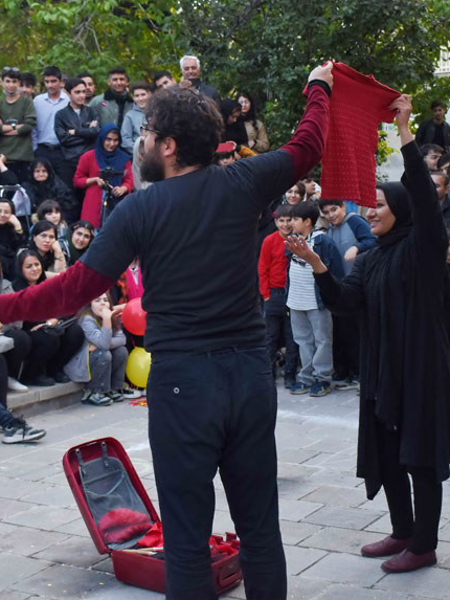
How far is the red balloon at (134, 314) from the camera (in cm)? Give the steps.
Edges: (135, 298), (135, 336)
True span ≈ 36.6 cm
Apparent span = 336 - 298 = 38 px
Focal length ≈ 930 px
Depth = focal length × true span / apparent span = 930 × 36.6 / 38 = 895.7 cm
